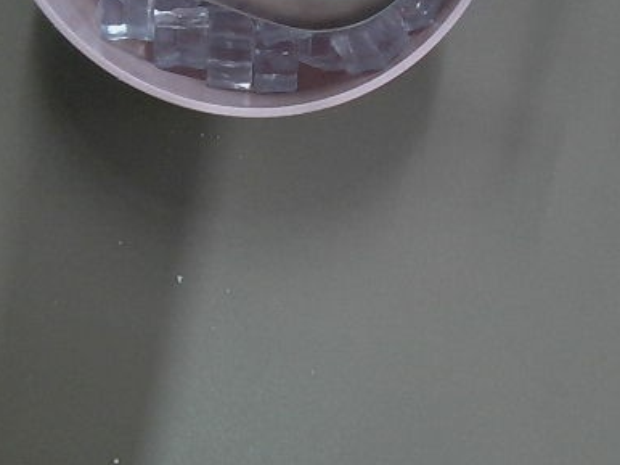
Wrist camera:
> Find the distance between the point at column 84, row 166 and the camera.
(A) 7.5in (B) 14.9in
B
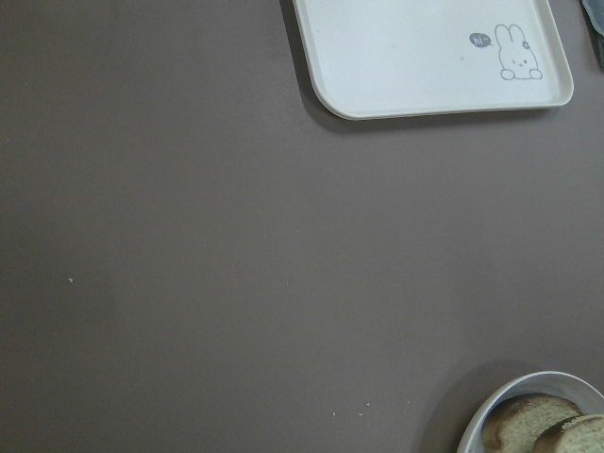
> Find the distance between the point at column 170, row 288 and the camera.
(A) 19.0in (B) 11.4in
B
